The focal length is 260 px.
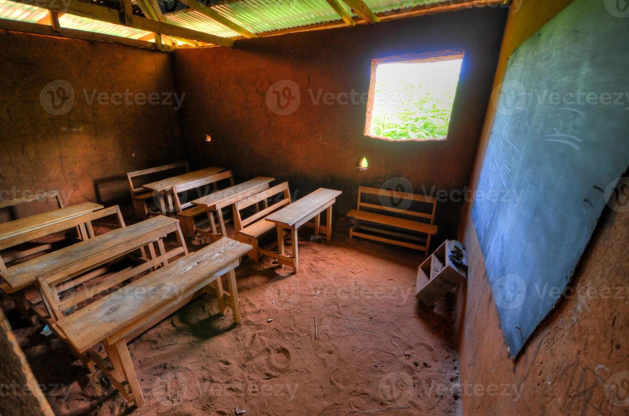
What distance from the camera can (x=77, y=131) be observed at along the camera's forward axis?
5285 mm

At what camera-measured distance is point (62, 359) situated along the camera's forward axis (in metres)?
2.70

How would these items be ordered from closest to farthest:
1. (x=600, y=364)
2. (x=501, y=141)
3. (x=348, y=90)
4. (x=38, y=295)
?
(x=600, y=364)
(x=501, y=141)
(x=38, y=295)
(x=348, y=90)

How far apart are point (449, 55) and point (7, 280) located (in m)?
6.04

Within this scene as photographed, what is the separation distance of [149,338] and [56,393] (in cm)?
79

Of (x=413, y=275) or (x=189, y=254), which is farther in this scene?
(x=413, y=275)

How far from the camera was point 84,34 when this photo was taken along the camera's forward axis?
195 inches

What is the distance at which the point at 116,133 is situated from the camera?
5.80 metres

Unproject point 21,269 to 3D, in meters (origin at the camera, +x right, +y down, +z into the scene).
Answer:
(-3.05, 0.64, 2.68)

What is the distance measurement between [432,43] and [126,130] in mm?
6508

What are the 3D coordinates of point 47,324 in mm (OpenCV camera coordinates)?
(-2934, 1280, 2826)

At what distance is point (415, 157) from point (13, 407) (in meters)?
4.87

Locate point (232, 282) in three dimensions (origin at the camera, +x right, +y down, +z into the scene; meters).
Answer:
(-0.96, 0.86, 2.99)

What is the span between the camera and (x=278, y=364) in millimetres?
2662

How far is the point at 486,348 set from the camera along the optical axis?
1.81 metres

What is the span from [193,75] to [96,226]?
406 centimetres

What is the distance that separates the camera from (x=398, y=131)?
26.0ft

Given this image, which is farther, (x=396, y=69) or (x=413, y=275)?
(x=396, y=69)

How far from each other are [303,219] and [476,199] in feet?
7.71

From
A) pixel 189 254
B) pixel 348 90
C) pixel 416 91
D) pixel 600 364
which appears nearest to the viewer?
pixel 600 364

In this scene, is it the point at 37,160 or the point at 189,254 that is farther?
the point at 37,160

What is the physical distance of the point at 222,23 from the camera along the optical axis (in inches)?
185

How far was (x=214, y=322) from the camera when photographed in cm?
317
